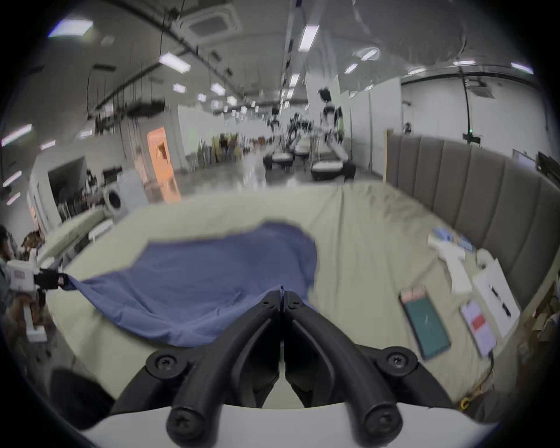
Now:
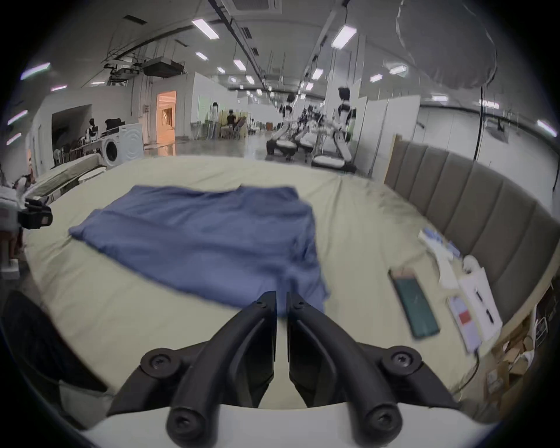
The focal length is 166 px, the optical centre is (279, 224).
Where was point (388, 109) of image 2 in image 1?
[372, 97]
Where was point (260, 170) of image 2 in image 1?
[260, 202]
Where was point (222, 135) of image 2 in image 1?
[219, 160]
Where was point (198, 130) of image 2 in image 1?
[194, 161]
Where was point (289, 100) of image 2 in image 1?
[274, 112]
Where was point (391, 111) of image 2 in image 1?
[375, 99]
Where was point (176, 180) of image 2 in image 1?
[182, 231]
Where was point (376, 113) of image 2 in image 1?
[361, 105]
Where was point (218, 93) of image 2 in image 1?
[205, 120]
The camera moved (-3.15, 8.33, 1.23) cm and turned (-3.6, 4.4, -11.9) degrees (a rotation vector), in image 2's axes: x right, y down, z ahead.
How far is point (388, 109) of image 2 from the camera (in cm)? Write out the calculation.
In image 1: (372, 97)
Lens distortion: too large to triangulate
Depth ≈ 223.9 cm
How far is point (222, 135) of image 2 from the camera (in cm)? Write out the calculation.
In image 1: (219, 160)
Lens distortion: too large to triangulate
Depth ≈ 646.0 cm
